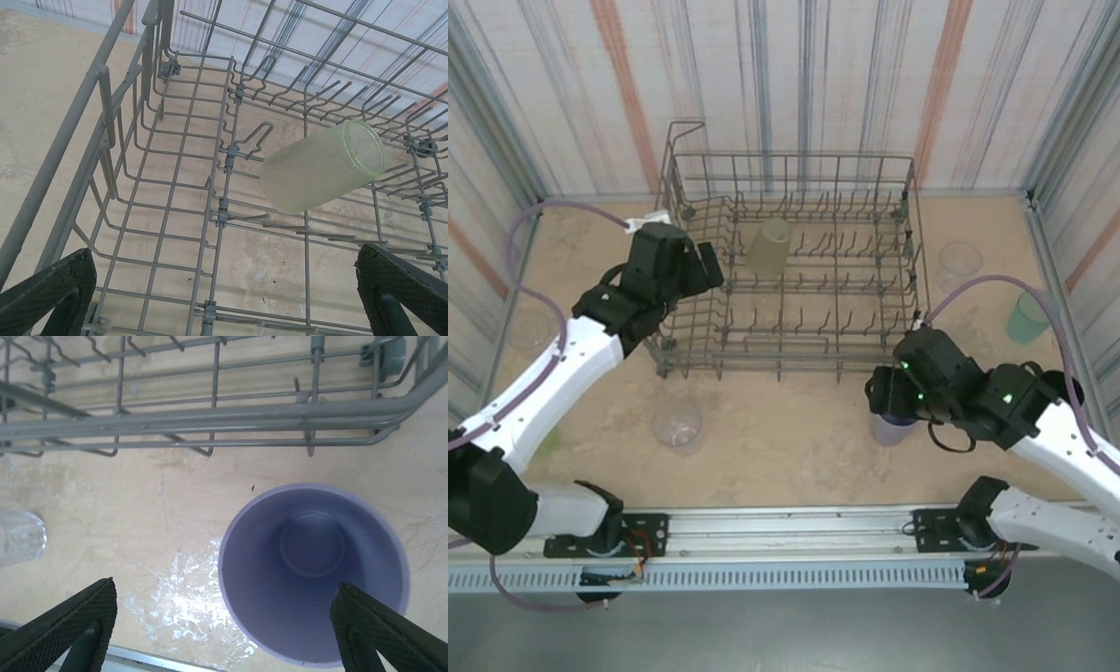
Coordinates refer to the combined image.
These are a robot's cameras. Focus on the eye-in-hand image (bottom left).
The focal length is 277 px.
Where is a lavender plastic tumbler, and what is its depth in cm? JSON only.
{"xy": [312, 570], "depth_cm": 25.0}
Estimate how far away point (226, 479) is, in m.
0.281
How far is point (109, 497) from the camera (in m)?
0.330
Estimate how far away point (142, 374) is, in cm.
32.0
